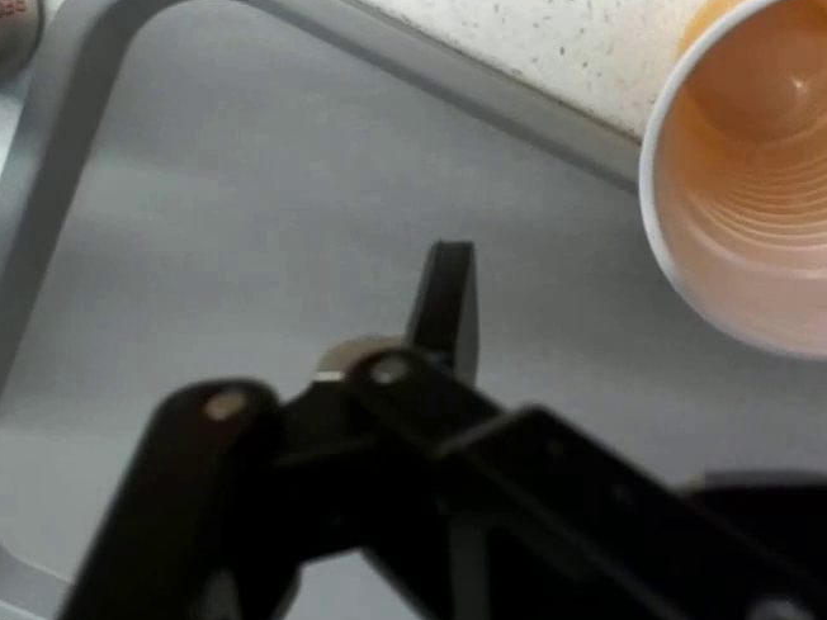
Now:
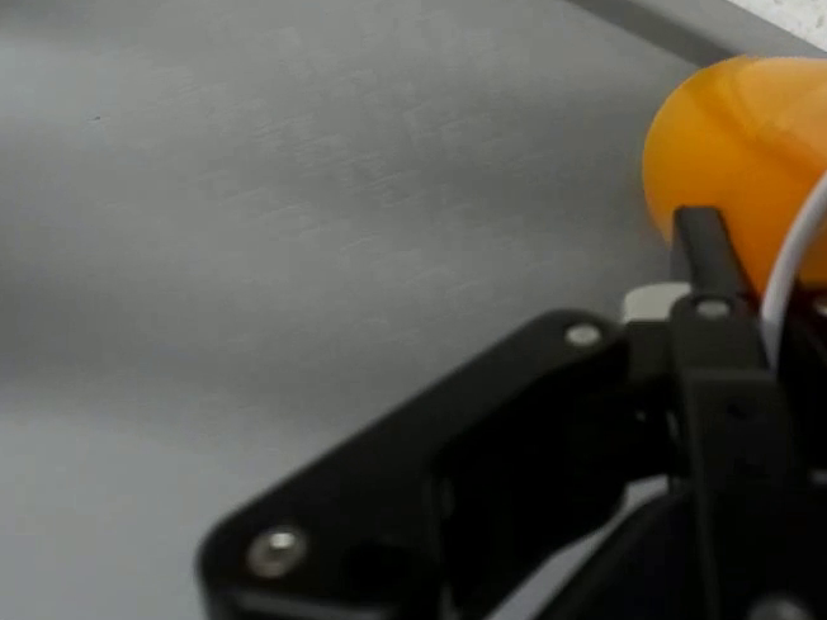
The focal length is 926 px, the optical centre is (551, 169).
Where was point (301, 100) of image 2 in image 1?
[330, 216]
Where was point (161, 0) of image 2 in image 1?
[226, 139]
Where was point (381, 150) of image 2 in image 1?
[391, 255]
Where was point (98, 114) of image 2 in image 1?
[178, 220]
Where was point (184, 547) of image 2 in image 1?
hidden
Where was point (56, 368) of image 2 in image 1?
[145, 404]
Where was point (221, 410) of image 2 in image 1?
hidden
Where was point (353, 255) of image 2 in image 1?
[369, 333]
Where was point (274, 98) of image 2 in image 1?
[310, 213]
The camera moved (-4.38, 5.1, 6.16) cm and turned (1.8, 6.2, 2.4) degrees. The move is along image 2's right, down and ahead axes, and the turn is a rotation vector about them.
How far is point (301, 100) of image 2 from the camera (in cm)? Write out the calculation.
Match in image 1: (330, 216)
Lens distortion: small
Corrected for the turn = (330, 216) rotated by (-1.8, -6.2, -2.4) degrees = (223, 259)
Shift in y = 259 - 100 = 159 px
Pixels from centre = 259 - 169 = 90 px
Depth = (focal length * move down - pixels from centre * move ahead) / shift = (926 * 5.1 - 90 * 6.16) / 159 = (4722.6 - 554.4) / 159 = 4168.2 / 159 = 26.2 cm
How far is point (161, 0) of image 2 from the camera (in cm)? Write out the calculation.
Match in image 1: (226, 139)
Lens distortion: small
Corrected for the turn = (226, 139) rotated by (-1.8, -6.2, -2.4) degrees = (108, 184)
Shift in y = 184 - 0 = 184 px
Pixels from centre = 184 - 169 = 15 px
Depth = (focal length * move down - pixels from centre * move ahead) / shift = (926 * 5.1 - 15 * 6.16) / 184 = (4722.6 - 92.4) / 184 = 4630.2 / 184 = 25.2 cm
